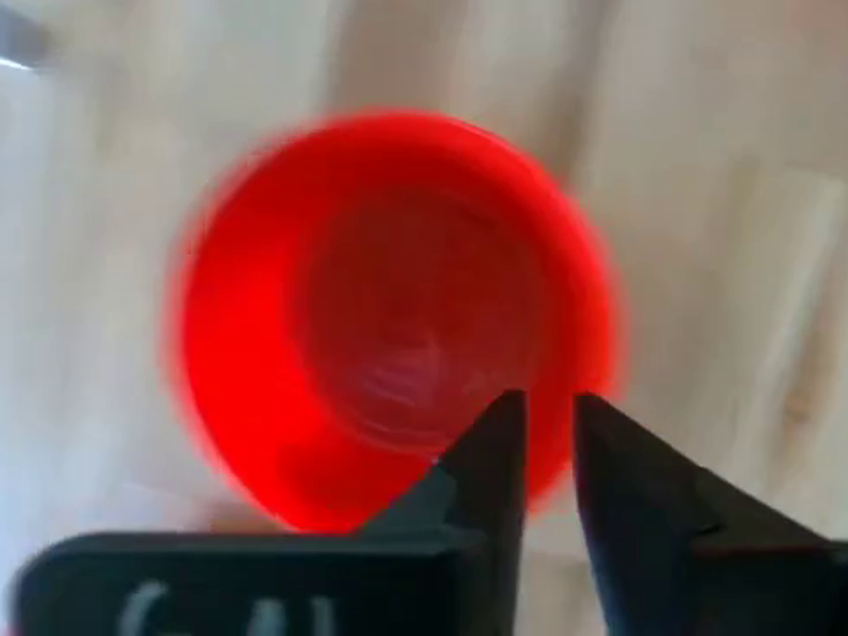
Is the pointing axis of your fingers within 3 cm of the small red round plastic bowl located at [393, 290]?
no
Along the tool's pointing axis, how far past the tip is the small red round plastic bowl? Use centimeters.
about 8.2 cm
